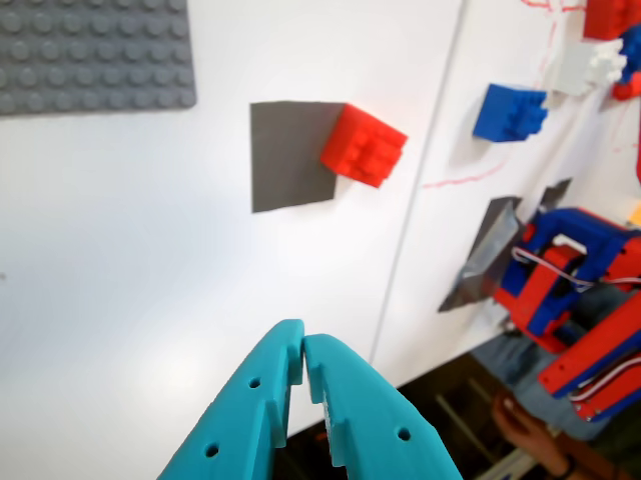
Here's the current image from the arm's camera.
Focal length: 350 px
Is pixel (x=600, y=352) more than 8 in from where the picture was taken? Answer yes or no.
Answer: Yes.
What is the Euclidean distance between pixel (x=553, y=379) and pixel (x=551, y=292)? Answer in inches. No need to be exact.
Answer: About 3 in.
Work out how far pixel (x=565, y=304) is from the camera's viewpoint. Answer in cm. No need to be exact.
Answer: About 30 cm.
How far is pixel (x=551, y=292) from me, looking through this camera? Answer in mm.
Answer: About 299 mm.
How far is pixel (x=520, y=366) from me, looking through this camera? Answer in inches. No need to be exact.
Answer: About 22 in.
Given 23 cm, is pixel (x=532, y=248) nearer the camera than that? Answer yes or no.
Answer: No.
